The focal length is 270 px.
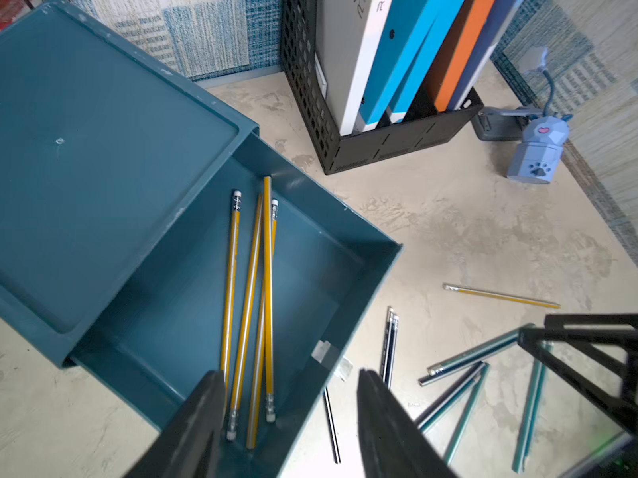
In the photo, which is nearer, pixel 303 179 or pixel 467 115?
pixel 303 179

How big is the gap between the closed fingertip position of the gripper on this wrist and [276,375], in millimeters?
135

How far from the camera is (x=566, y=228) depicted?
0.507 meters

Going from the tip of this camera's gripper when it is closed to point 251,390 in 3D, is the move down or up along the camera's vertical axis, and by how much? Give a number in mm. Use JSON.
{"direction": "down", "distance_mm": 65}

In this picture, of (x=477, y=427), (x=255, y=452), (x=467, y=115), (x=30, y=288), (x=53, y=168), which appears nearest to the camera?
(x=30, y=288)

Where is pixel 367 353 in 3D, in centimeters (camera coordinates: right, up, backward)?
(6.3, -14.5, -37.5)

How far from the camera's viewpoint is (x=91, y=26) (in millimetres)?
189

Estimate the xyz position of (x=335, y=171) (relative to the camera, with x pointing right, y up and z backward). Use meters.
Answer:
(0.024, 0.103, -0.436)

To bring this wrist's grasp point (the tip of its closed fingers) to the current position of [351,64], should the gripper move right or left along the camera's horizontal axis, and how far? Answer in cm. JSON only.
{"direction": "right", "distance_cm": 4.1}

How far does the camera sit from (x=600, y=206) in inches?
21.38

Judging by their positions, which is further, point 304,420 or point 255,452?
point 255,452

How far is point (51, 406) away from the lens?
284 mm

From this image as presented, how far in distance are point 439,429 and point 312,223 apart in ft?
1.036

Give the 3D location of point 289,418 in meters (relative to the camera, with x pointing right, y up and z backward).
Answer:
(-0.021, -0.115, -0.184)

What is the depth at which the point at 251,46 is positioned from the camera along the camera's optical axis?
471mm

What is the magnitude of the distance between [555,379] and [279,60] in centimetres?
67.2

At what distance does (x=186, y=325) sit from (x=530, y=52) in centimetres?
71.1

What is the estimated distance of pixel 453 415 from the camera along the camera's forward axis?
378 millimetres

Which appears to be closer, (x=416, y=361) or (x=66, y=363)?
(x=66, y=363)

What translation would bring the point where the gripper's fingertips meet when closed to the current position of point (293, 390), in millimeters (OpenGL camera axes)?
(-12, -63, -115)

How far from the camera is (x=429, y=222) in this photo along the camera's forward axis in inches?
17.79

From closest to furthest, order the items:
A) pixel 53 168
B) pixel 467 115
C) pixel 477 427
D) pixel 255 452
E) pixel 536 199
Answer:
pixel 53 168 → pixel 255 452 → pixel 477 427 → pixel 467 115 → pixel 536 199

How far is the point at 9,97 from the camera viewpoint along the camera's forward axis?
165mm

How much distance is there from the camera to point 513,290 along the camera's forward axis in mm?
450

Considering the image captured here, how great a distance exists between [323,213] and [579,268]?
0.501m

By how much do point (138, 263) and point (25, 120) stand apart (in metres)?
0.130

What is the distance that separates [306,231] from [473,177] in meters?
0.385
